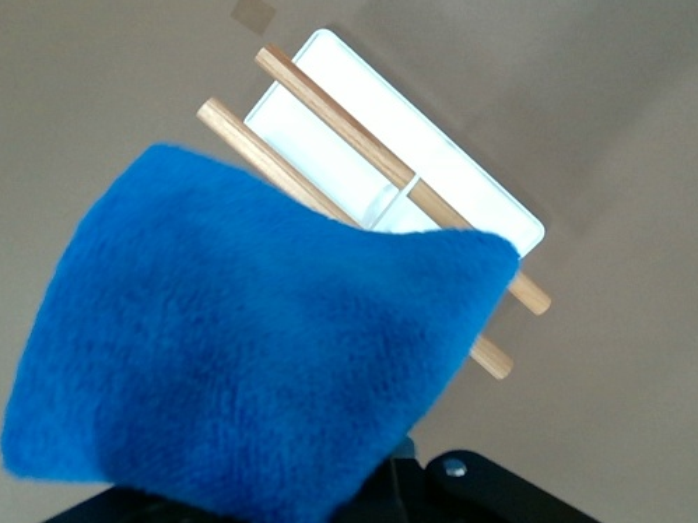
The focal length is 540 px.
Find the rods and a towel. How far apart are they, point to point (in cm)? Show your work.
Rods: at (342, 122), depth ≈ 32.6 cm
Towel: at (258, 339), depth ≈ 9.7 cm
Difference in the image plane ≈ 7.4 cm
Depth difference = 32.6 − 9.7 = 22.9 cm
Distance = √(difference in the image plane² + depth difference²) = √(7.4² + 22.9²) = 24.1 cm
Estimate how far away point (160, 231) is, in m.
0.109
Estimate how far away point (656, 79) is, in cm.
40.4
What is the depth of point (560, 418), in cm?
47.8
